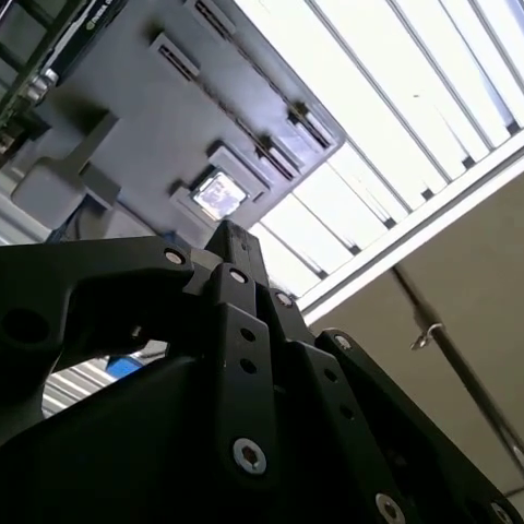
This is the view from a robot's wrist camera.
need width of the square silver processor chip
=> 0.036 m
Give me the depth of the square silver processor chip.
=> 0.355 m
